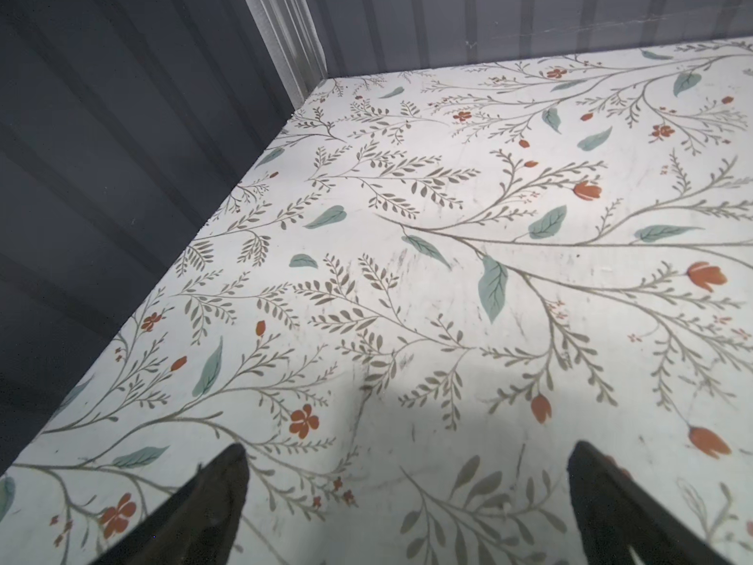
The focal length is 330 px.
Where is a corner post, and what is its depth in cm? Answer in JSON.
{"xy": [289, 36], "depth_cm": 38.5}
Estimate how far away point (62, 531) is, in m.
0.149
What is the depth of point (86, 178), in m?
0.237
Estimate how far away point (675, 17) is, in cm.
29.9
